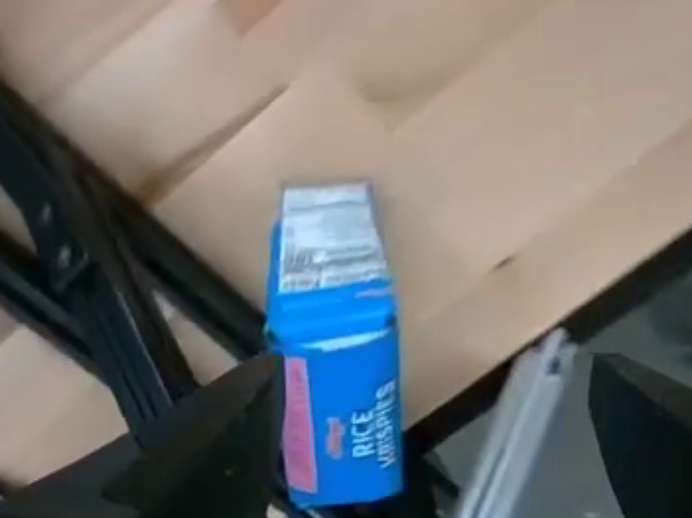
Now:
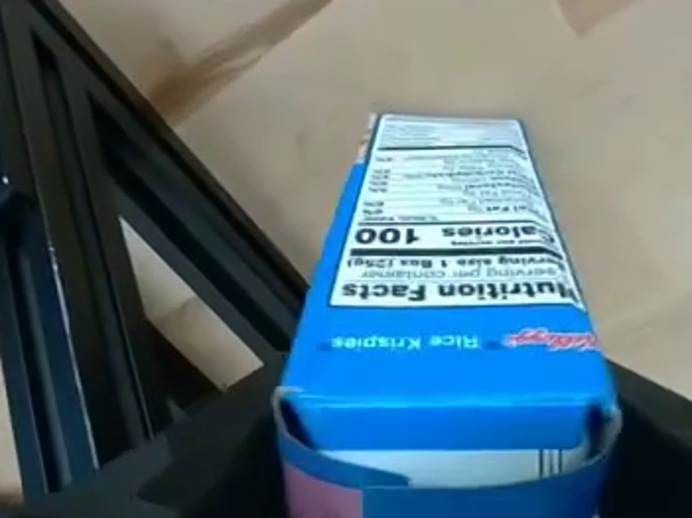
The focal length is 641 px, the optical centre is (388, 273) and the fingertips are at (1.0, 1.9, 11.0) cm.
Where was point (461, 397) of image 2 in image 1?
[340, 322]
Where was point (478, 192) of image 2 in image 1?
[339, 231]
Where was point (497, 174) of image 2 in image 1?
[349, 219]
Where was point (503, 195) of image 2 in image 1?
[352, 231]
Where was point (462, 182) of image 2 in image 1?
[331, 226]
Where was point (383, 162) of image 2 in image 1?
[290, 219]
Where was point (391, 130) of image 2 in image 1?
[291, 199]
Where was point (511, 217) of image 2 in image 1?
[356, 242]
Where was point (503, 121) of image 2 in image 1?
[357, 184]
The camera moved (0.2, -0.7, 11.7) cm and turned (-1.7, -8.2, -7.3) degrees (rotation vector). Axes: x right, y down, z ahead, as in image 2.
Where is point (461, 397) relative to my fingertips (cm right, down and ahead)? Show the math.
In image 1: (340, 322)
Lens distortion: small
Without the rotation = (340, 322) rotated by (1.7, 8.2, 7.3) degrees = (427, 302)
Disparity in y = 302 − 397 = -95 px
Pixels from centre = 302 − 273 = 29 px
Depth = (focal length × move down − pixels from centre × move ahead) / disparity = (641 × (-0.7) − 29 × 11.7) / (-95) = (-448.7 − 339.3) / (-95) = -788 / (-95) = 8.3 cm
Right of the camera = (x − centre x) × depth / focal length = (461 − 388) × 8.3 / 641 = 0.9 cm
Down from the camera = (y − centre y) × depth / focal length = (397 − 273) × 8.3 / 641 = 1.6 cm
From the fingertips = (right, down, depth) − fingertips = (0.9, 1.6, 8.3) − (1.0, 1.9, 11.0) = (-0.1, -0.3, -2.7) cm
If I closed now, would that point be between the fingertips? maybe
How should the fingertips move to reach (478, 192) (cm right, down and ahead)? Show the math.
In image 1: (339, 231)
Lens distortion: small
Without the rotation = (339, 231) rotated by (1.7, 8.2, 7.3) degrees = (438, 212)
Disparity in x = 438 − 478 = -40 px
Pixels from centre = 438 − 388 = 50 px
Depth = (focal length × move right − pixels from centre × move ahead) / disparity = (641 × 0.2 − 50 × 11.7) / (-40) = (128.2 − 585) / (-40) = -456.8 / (-40) = 11.4 cm
Right of the camera = (x − centre x) × depth / focal length = (478 − 388) × 11.4 / 641 = 1.6 cm
Down from the camera = (y − centre y) × depth / focal length = (192 − 273) × 11.4 / 641 = -1.4 cm
From the fingertips = (right, down, depth) − fingertips = (1.6, -1.4, 11.4) − (1.0, 1.9, 11.0) = (0.6, -3.3, 0.4) cm
If I closed now, would that point be between the fingertips? no
